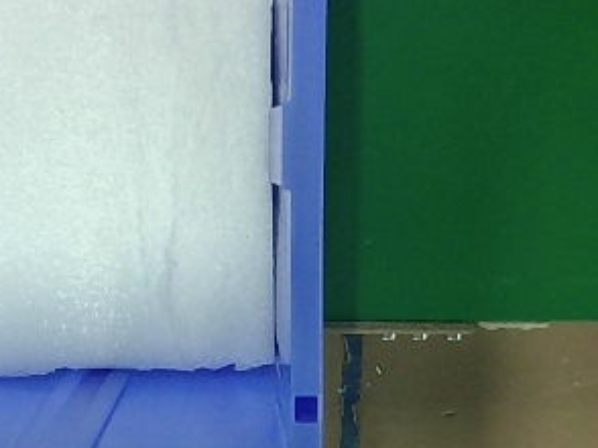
Seen from the camera, the surface at x=472, y=359 lies at a depth of 479 millimeters.
The surface at x=70, y=82 lies at roughly 413 millimeters from the camera.
The surface at x=365, y=104 has a depth from the camera of 391 millimeters.
Measured from the camera, the surface at x=257, y=37 is 416 millimeters away.
The surface at x=454, y=237 is at a depth of 398 millimeters.
The Euclidean distance from the surface at x=365, y=104 to the surface at x=257, y=37 measures 61 millimeters.
